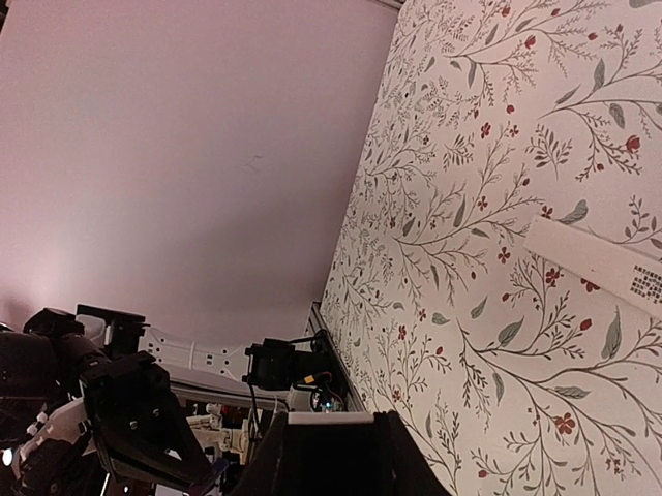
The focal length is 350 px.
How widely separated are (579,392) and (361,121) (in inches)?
26.38

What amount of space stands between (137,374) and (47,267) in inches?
27.12

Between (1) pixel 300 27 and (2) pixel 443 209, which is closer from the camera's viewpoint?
(2) pixel 443 209

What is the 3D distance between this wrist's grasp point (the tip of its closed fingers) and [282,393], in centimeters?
82.8

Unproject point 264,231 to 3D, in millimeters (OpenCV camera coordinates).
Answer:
(-146, -30, 747)

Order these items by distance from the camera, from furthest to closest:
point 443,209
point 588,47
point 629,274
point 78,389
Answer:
1. point 443,209
2. point 78,389
3. point 588,47
4. point 629,274

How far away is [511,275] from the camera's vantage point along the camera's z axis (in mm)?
261

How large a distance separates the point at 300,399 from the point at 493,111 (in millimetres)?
683

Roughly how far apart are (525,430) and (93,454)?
1.044 ft

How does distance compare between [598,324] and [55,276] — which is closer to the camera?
[598,324]

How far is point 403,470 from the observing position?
62mm

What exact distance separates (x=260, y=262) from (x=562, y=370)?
25.69 inches

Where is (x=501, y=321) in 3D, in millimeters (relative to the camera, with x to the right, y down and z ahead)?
(137, 62, 261)

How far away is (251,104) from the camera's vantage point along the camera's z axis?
674 mm

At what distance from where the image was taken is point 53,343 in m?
0.254

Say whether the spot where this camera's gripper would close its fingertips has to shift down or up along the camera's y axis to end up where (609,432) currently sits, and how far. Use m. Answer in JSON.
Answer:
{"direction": "down", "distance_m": 0.057}

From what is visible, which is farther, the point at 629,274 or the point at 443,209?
the point at 443,209

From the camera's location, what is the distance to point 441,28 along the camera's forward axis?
44.4 centimetres

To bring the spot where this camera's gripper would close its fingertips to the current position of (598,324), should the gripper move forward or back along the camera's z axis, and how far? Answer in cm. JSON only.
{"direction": "forward", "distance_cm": 8.0}

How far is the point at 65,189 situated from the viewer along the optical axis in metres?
0.622

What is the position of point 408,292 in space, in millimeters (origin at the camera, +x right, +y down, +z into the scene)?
(91, 56, 418)

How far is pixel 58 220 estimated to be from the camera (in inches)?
24.96

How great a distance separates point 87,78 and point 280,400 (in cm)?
89.6

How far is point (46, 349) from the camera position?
0.218 m

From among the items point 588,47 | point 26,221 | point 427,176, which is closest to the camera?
point 588,47

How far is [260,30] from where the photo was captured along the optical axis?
636mm

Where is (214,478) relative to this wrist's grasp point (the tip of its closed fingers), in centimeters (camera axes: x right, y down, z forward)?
(-7.8, 10.0, 9.4)
